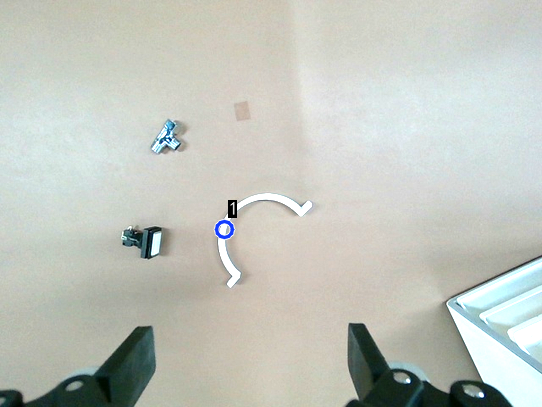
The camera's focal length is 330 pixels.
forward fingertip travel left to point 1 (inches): 15.3
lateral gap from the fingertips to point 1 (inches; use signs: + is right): -2.9
